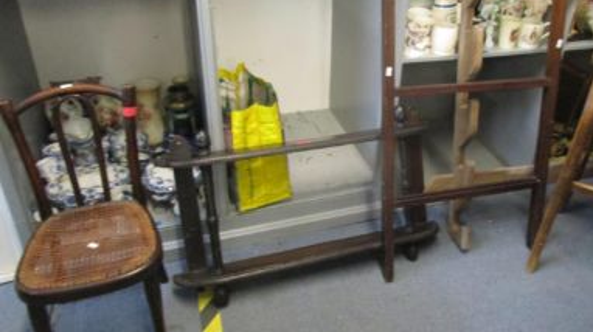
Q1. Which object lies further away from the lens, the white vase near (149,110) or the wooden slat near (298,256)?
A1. white vase

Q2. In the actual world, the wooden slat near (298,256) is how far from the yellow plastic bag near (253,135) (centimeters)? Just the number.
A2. 36.5

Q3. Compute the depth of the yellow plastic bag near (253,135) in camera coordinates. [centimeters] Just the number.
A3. 168.8

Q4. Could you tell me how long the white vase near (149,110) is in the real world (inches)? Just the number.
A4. 8.4

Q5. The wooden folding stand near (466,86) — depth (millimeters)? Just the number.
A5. 1597

